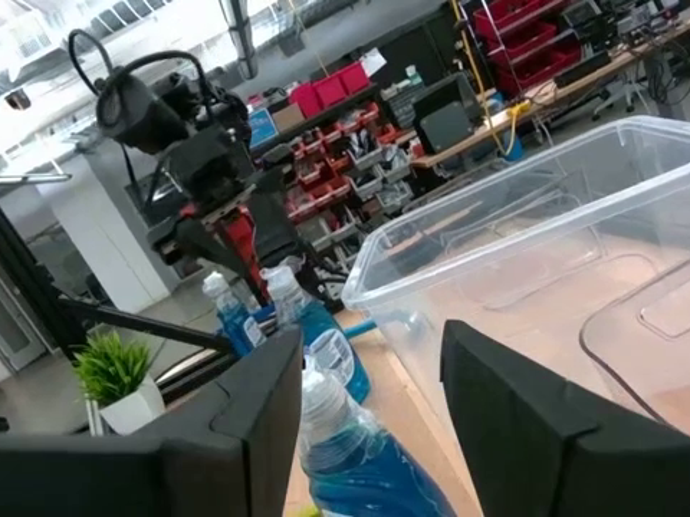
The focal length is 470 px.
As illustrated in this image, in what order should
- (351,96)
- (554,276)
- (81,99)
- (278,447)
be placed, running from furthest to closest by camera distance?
(81,99), (351,96), (554,276), (278,447)

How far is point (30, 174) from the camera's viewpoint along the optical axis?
15.303 ft

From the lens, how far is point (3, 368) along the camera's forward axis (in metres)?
4.747

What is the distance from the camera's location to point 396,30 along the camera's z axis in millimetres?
4782

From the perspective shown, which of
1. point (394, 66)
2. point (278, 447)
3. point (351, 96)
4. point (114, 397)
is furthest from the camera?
point (394, 66)

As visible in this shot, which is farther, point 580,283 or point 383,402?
point 383,402

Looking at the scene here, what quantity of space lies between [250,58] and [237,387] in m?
5.145

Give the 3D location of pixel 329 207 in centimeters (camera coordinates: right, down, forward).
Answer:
(-8.1, -26.2, 240.1)

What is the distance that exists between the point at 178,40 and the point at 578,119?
3739 millimetres

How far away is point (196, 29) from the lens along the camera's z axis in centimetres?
401.2

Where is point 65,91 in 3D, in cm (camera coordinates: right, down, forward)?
(-252.8, -151.3, 405.7)

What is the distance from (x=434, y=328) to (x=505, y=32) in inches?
197.46

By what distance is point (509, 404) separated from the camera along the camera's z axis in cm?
7.3

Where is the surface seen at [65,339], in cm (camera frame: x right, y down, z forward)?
(-44.0, 12.8, 70.6)

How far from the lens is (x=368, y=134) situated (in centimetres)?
231.6

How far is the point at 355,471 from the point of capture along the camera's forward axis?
220mm

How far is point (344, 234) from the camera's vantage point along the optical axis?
237.2cm

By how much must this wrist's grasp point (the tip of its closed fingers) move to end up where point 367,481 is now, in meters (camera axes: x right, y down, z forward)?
(0.005, 0.087, 0.111)

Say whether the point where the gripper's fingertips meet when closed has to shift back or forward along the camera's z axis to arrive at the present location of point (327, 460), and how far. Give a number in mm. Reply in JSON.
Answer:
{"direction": "forward", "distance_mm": 110}

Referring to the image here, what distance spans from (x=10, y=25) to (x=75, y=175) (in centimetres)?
186.3

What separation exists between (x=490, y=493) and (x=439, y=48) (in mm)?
5254

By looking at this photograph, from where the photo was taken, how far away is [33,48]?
343.3 centimetres

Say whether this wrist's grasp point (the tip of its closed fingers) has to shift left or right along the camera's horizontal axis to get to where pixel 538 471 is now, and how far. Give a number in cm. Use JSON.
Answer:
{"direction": "right", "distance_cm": 2.2}

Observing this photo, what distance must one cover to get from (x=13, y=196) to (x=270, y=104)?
4.078m

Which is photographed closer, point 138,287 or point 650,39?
point 650,39

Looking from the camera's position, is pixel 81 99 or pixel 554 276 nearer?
pixel 554 276

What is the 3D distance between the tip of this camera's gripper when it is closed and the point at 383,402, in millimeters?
381
